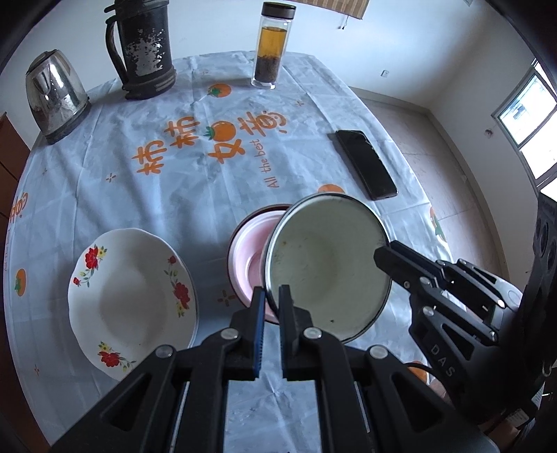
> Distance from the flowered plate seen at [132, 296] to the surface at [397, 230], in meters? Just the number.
0.416
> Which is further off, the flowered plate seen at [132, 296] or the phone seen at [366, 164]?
phone
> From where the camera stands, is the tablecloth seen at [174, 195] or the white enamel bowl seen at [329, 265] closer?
white enamel bowl
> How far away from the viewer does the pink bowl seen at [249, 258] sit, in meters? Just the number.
0.232
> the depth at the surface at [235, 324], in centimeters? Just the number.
9.0
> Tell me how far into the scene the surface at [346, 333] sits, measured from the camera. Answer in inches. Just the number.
5.7
